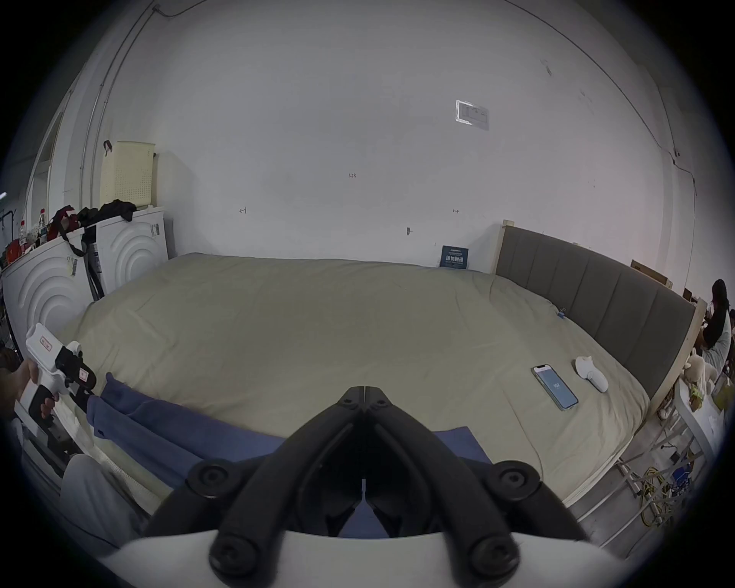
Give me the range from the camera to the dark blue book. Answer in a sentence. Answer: The picture puts the dark blue book at a depth of 48.9 in.
